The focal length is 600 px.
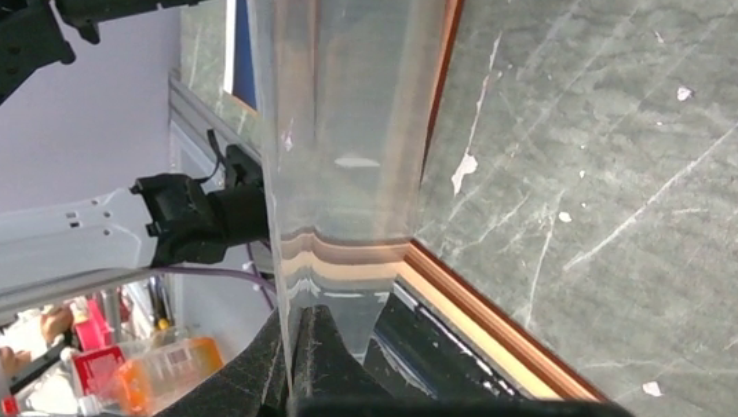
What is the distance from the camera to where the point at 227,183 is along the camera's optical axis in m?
0.702

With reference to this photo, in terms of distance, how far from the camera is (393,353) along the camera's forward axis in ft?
1.723

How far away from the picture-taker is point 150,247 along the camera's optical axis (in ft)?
1.762

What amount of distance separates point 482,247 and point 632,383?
127 mm

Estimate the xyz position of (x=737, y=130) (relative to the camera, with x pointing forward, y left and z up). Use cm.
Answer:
(28.2, -16.6, 3.5)

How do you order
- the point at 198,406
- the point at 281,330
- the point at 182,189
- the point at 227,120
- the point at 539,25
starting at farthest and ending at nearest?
the point at 227,120 → the point at 182,189 → the point at 539,25 → the point at 281,330 → the point at 198,406

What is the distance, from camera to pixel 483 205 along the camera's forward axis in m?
0.412

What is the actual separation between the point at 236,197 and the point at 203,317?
382 millimetres

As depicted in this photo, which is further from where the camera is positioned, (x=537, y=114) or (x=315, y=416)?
(x=537, y=114)

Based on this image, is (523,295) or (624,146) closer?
(624,146)

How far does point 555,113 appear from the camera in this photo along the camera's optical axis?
354 mm

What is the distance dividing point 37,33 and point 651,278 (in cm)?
35.4

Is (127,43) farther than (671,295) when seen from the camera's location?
Yes

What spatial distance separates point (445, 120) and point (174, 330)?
30.61 inches

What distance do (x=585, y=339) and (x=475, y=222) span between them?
0.105 metres

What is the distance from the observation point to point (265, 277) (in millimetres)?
715

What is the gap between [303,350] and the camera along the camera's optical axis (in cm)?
10.3

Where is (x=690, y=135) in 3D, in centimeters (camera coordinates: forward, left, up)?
(29.8, -15.3, 3.5)

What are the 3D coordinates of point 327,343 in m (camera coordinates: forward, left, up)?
(0.108, 0.008, -0.025)

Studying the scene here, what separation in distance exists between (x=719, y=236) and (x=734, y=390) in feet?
0.257

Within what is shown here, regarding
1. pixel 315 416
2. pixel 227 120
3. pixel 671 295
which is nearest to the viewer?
pixel 315 416

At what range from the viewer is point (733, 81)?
280mm

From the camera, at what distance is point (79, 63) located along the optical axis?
2.426 ft
